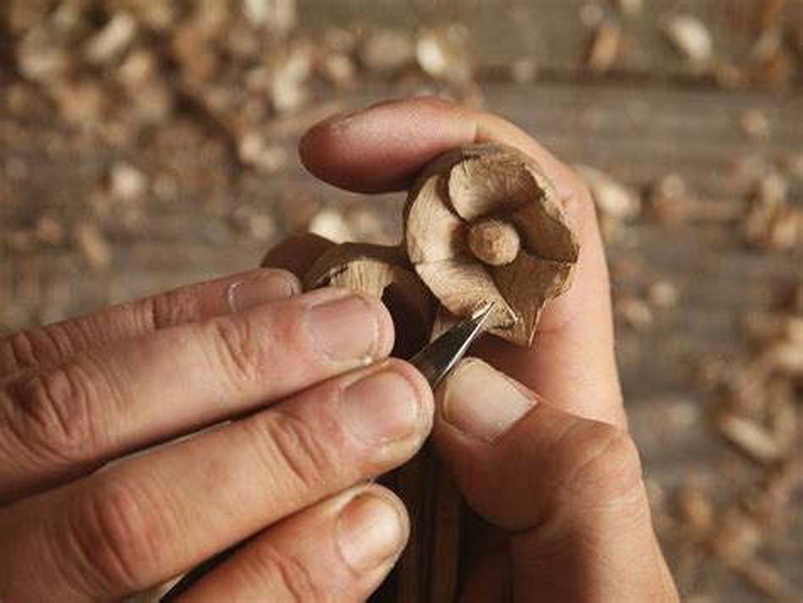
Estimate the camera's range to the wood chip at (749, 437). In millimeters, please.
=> 406
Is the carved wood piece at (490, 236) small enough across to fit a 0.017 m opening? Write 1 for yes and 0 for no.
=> 0
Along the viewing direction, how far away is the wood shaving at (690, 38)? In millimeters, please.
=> 437
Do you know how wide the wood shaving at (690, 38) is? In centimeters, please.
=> 1.0
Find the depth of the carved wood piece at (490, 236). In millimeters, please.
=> 263
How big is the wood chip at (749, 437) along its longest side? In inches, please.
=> 0.8
